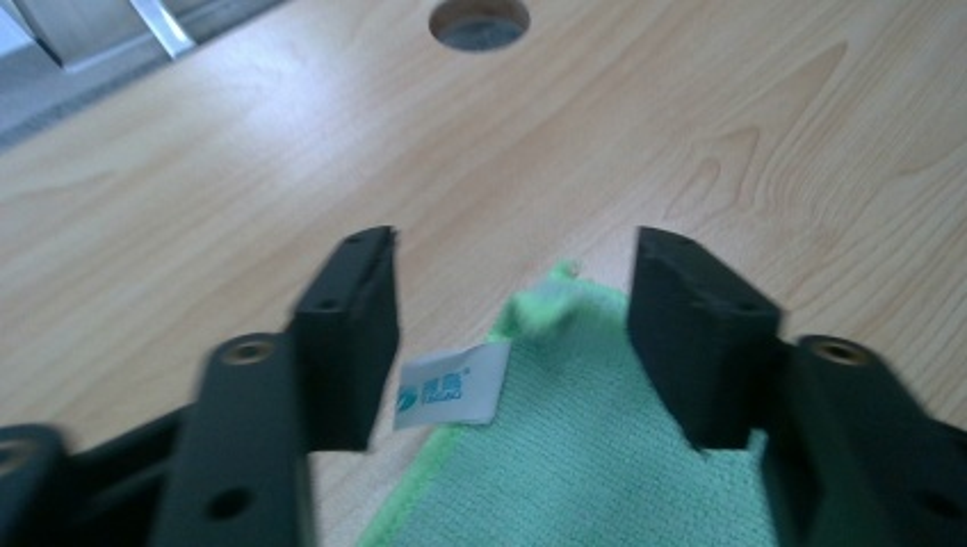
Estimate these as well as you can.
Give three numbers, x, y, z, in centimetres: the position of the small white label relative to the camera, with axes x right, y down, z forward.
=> (-0.9, 3.4, 15.1)
